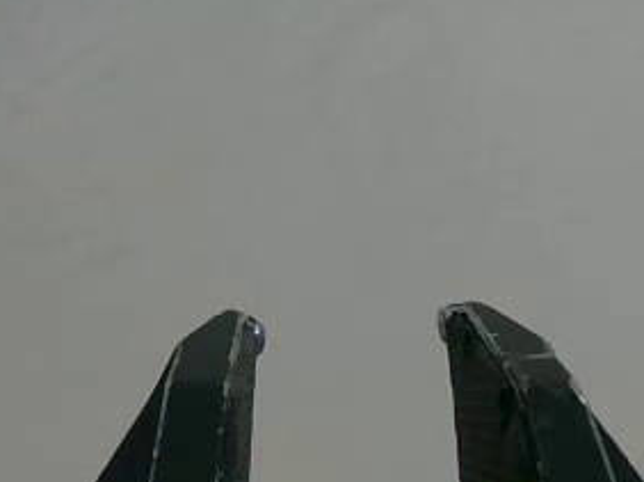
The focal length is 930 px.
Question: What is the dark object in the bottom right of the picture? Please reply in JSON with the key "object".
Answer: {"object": "gripper finger"}

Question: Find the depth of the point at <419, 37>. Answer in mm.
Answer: about 452 mm

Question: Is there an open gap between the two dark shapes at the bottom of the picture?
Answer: Yes, there is an open gap between them.

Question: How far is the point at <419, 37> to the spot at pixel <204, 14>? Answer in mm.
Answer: about 106 mm

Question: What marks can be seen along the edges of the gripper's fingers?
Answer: The edges have pale, worn-looking lines along them.

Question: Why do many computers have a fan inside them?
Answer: A fan moves air through the computer to keep its parts from overheating.

